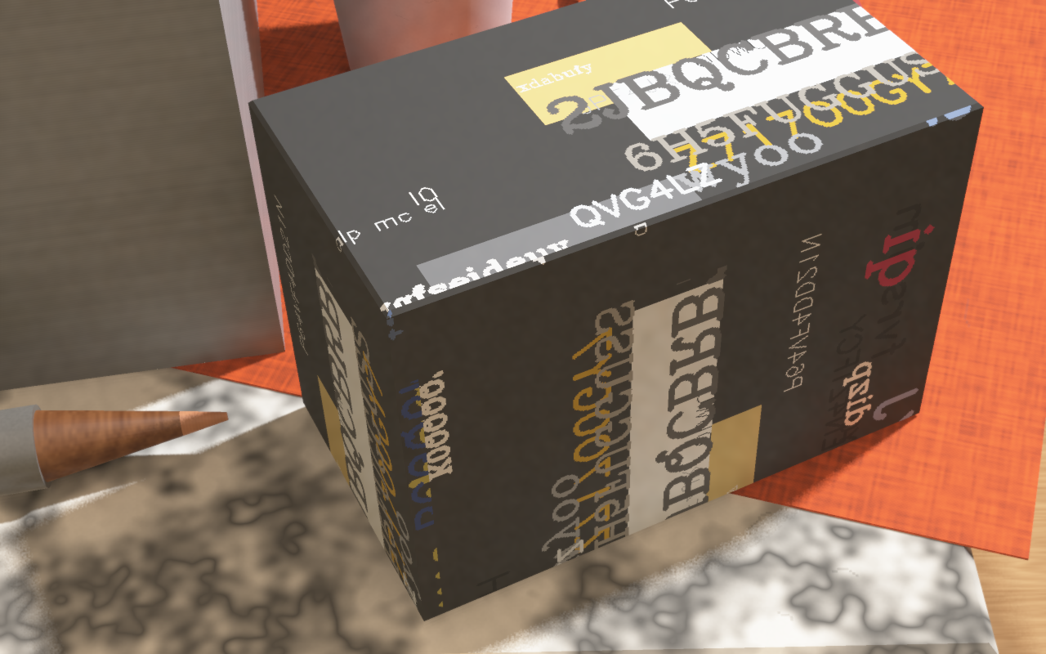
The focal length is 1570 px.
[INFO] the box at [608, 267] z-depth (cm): 27.1
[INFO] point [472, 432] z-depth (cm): 28.2
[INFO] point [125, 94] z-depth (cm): 31.4
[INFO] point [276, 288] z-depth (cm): 36.9
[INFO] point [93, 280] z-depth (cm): 34.5
